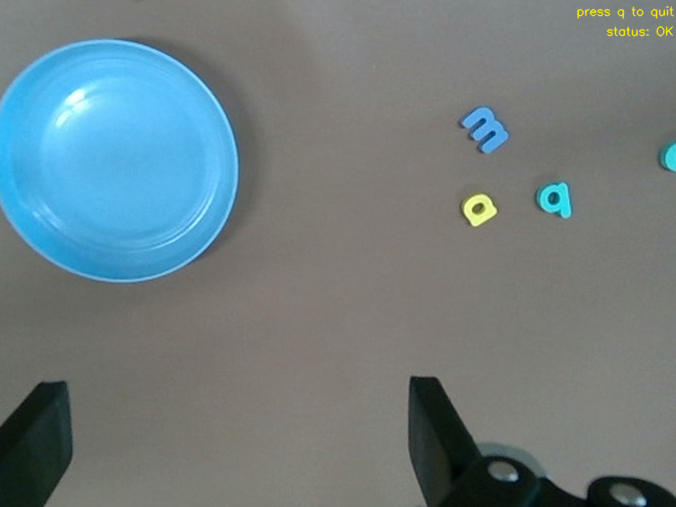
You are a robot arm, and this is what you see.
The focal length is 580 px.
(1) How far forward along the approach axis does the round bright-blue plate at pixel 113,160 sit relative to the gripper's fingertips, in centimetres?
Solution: 31 cm
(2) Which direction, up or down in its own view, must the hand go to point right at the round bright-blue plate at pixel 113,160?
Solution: up
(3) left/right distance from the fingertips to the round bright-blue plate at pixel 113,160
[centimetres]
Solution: 13 cm to the left
